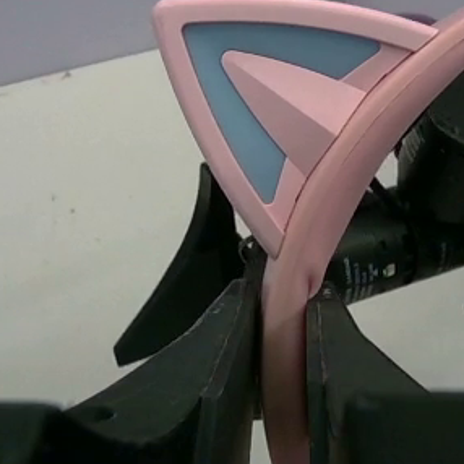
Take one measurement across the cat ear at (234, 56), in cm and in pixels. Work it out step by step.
Physical span: about 4.4 cm
Edges: (160, 3), (339, 132)
Apparent span = sqrt((339 - 160)^2 + (132 - 3)^2) = 221 px
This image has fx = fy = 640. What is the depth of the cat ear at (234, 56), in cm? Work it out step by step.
Distance = focal length * physical span / apparent span = 640 * 4.4 / 221 = 12.7 cm
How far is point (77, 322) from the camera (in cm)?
63.4
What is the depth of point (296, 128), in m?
0.13
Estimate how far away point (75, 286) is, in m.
0.66
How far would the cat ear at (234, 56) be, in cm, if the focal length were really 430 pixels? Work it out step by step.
Distance = focal length * physical span / apparent span = 430 * 4.4 / 221 = 8.6 cm
